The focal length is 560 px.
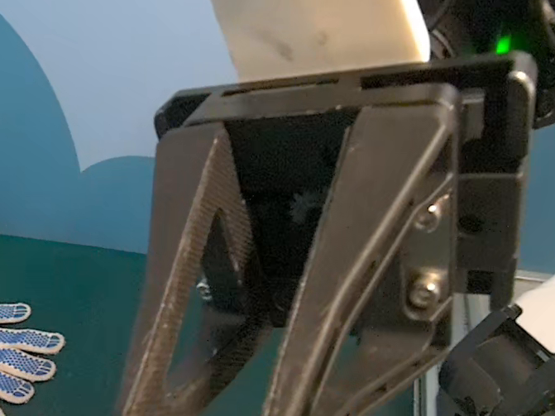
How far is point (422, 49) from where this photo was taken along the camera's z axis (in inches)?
6.02

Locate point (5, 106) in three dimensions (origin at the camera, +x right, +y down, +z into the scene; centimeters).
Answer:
(-36.3, -12.1, 72.4)

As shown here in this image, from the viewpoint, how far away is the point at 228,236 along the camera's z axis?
14.9 centimetres

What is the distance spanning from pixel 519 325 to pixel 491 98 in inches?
11.92

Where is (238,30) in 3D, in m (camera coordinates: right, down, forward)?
(-0.012, -0.042, 0.160)

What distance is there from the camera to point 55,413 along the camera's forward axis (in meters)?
0.49

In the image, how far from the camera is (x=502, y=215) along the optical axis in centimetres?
14.3

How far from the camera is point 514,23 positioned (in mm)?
208

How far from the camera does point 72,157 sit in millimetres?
742

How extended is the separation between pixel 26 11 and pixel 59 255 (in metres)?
0.28

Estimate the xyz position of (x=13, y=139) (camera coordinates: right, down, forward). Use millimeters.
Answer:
(-363, -84, 743)

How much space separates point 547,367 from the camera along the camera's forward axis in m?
0.38

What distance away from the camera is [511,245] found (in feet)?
0.47

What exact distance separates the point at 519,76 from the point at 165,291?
3.62 inches

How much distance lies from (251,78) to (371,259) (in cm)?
6.9

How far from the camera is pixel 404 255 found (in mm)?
136
